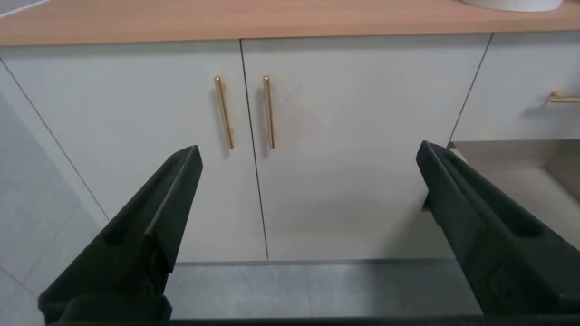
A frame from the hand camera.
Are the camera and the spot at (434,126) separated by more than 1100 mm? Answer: no
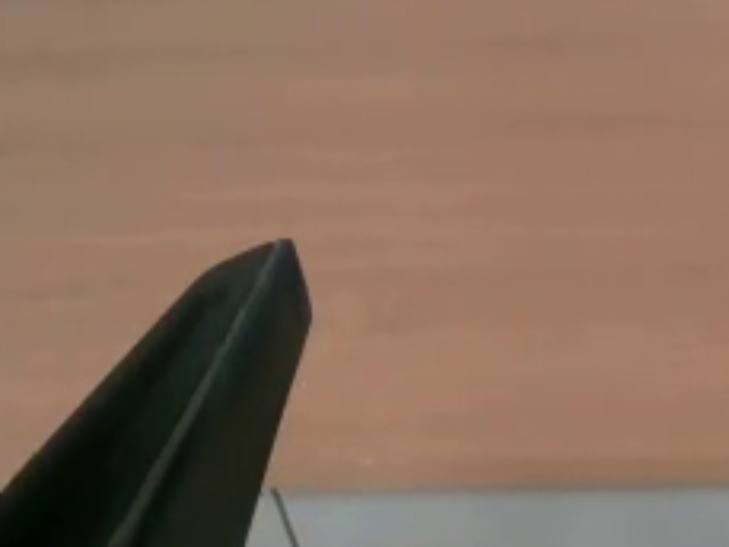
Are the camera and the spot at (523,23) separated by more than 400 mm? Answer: yes
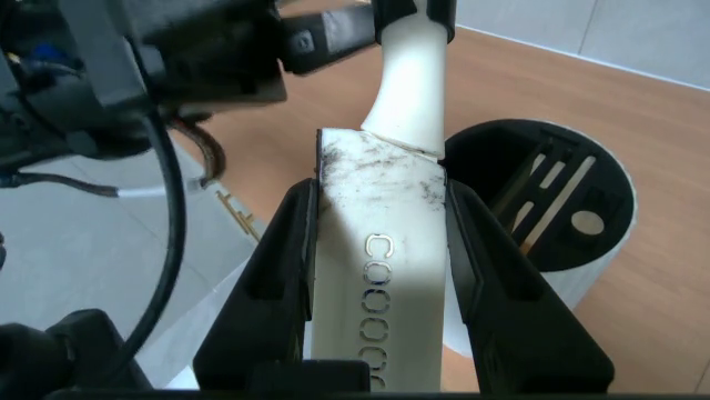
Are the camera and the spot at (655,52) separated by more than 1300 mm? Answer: no
